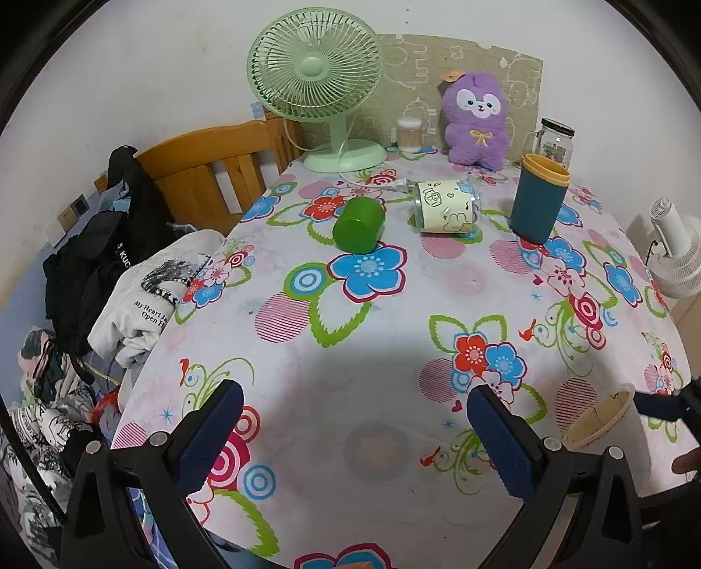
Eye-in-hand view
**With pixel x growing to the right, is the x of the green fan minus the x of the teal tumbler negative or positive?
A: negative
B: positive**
A

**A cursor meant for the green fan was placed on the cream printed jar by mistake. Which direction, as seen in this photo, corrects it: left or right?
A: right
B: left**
B

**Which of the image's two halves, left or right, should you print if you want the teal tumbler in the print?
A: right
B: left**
A

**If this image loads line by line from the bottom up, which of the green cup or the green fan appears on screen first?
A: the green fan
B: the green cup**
B

